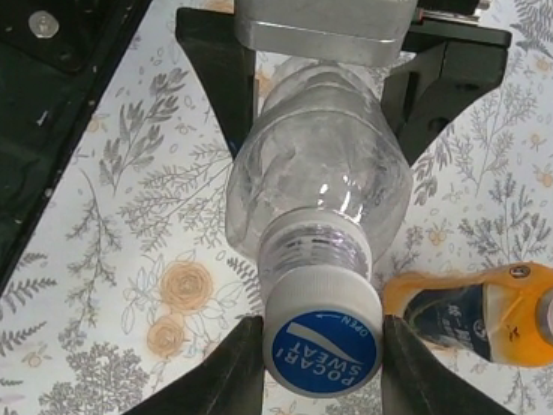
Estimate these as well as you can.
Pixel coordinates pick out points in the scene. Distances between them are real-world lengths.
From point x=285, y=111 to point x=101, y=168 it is 11.4 inches.
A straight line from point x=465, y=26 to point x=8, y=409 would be 15.1 inches long.
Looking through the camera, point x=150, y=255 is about 17.8 inches away.
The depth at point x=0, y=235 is 16.9 inches.
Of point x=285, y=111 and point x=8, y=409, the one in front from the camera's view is point x=285, y=111.
